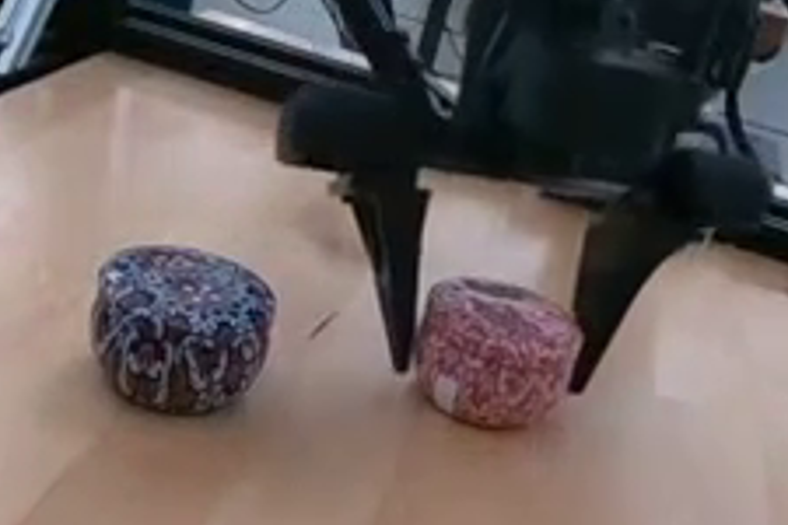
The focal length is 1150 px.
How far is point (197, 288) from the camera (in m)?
0.382
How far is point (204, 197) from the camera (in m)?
0.565
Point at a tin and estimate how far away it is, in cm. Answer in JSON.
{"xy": [499, 355], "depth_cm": 41.9}
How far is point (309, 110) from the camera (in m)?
0.397
